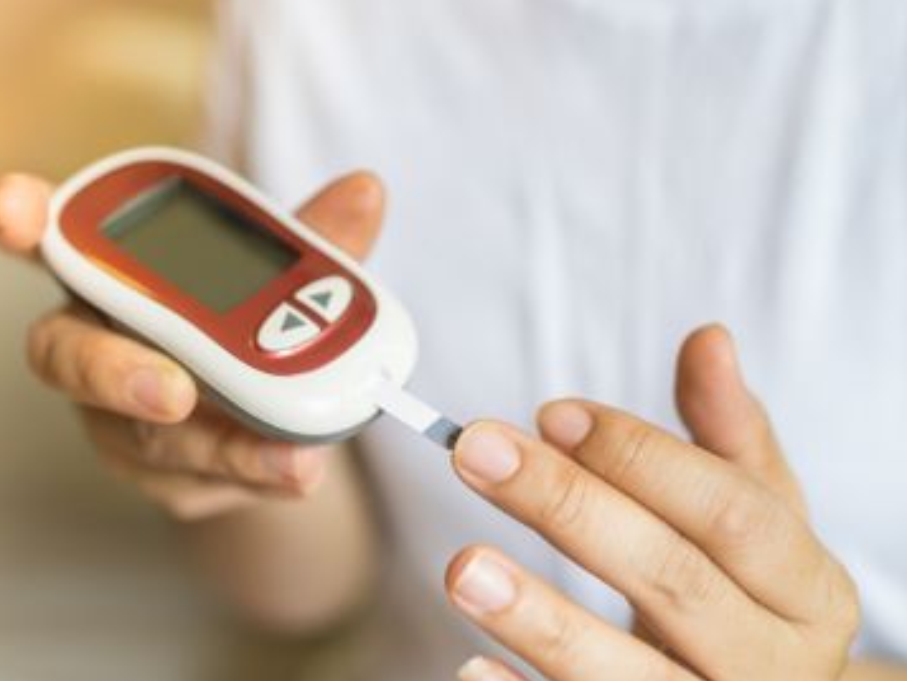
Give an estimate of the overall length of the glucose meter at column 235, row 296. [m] 0.104 m.
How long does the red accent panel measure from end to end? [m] 0.070 m.
